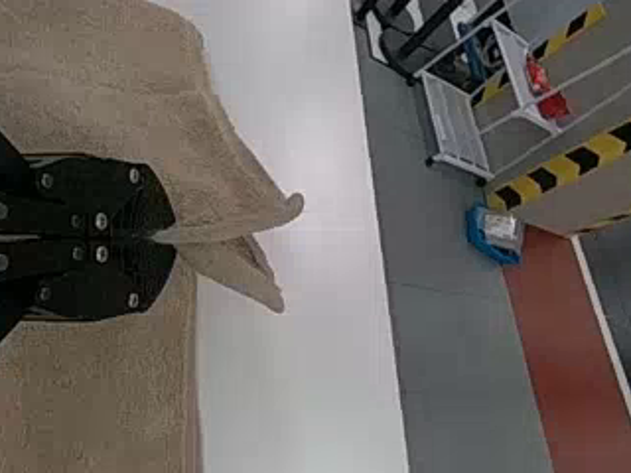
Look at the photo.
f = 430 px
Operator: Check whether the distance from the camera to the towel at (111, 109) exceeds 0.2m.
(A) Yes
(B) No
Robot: (A) Yes
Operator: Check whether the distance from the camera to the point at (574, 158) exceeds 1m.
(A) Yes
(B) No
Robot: (A) Yes
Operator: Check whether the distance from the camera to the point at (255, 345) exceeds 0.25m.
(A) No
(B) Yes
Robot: (B) Yes
